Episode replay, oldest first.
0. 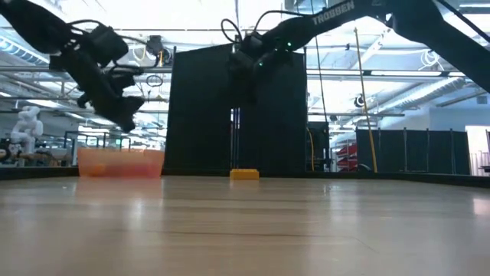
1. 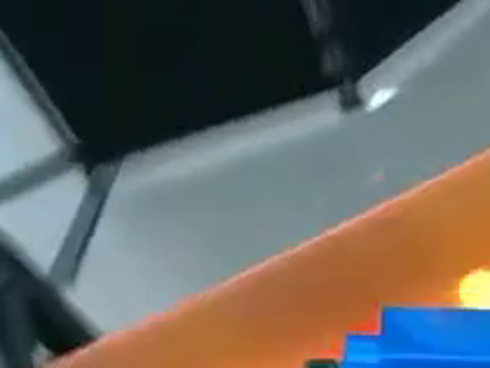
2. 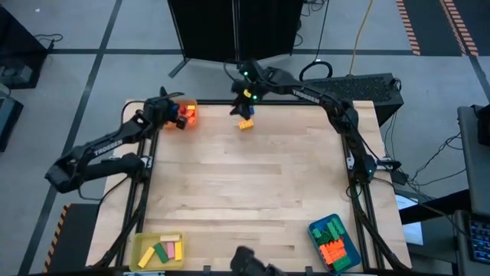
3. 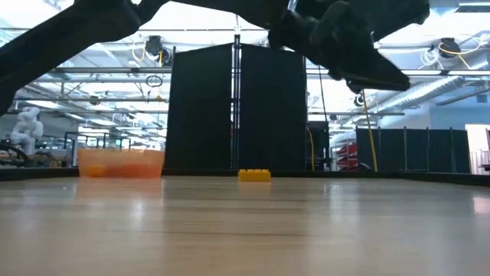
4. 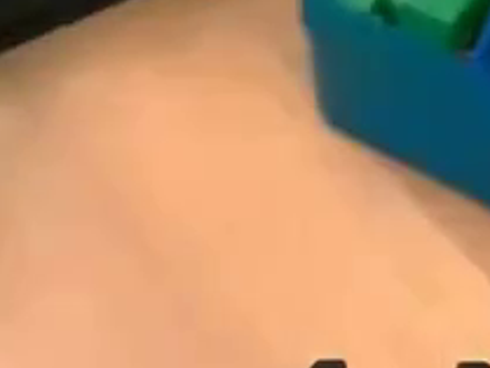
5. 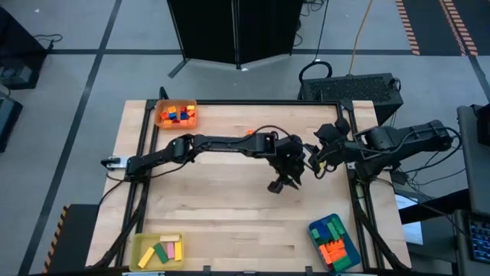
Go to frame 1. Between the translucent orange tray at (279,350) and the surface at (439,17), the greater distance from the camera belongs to the surface at (439,17).
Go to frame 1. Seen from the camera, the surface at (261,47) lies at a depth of 4.5 ft.
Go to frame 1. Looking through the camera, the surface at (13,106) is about 5.9 ft away.
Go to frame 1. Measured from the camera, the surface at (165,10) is 4.3 ft away.
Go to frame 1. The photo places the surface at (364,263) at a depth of 0.7 ft.
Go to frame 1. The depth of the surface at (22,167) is 5.5 ft.
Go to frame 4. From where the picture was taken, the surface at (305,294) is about 0.8 ft away.
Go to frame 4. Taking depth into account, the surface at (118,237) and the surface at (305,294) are 0.2 ft apart.
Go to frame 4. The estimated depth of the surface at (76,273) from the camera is 0.9 ft.
